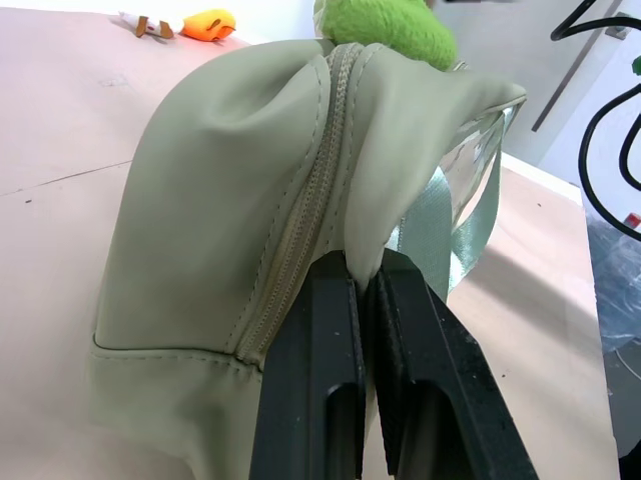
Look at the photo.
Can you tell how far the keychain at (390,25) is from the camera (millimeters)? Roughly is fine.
119mm.
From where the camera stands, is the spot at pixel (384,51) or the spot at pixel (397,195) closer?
The spot at pixel (397,195).
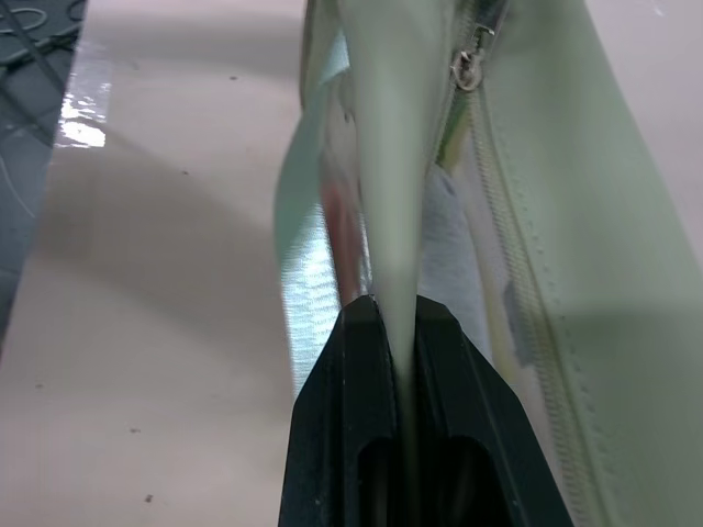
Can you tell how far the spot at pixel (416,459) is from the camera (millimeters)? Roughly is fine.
68mm.
